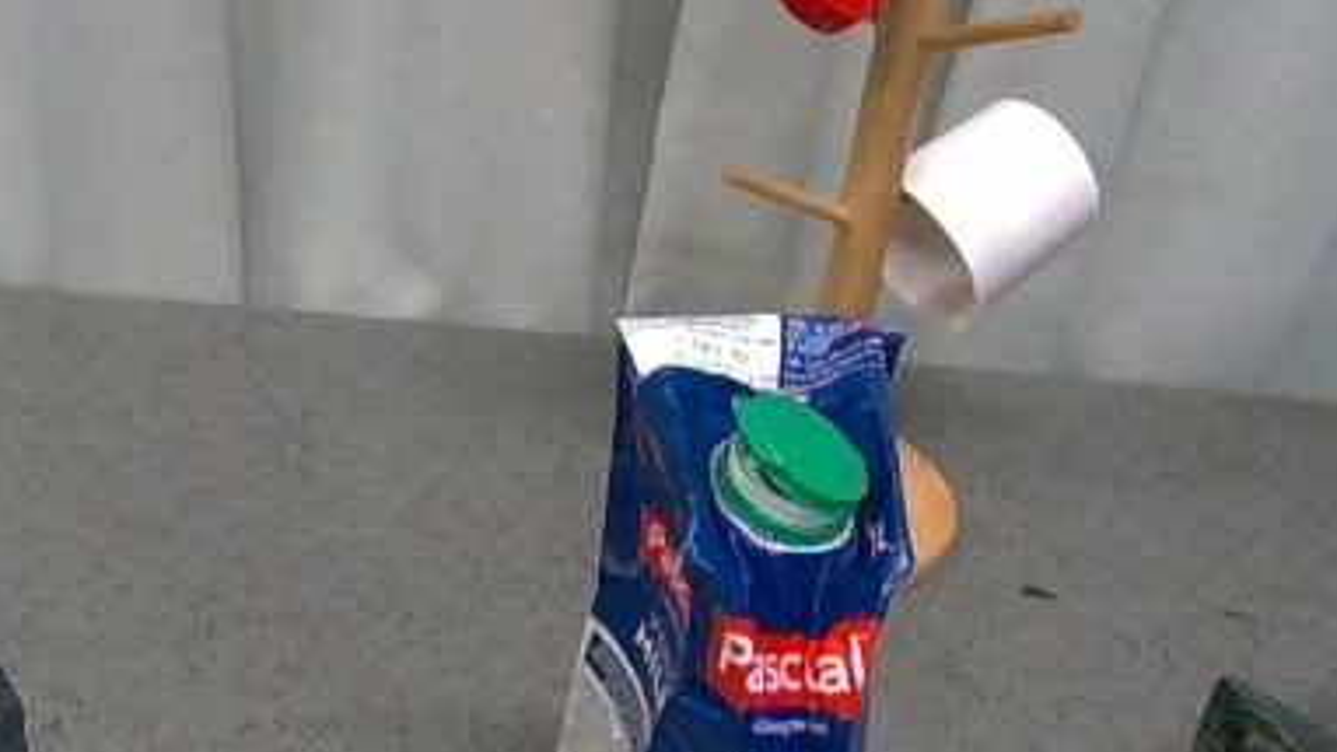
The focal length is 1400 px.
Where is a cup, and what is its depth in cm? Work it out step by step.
Location: (1002, 190)
Opposite edges: (890, 285), (1066, 130)
Apparent span = sqrt((1066 - 890)^2 + (285 - 130)^2) = 235 px
True span ≈ 8.7 cm
Depth = focal length * true span / apparent span = 1400 * 8.7 / 235 = 51.8 cm
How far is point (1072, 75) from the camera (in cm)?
62.6
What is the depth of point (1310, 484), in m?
0.653
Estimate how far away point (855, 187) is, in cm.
51.9
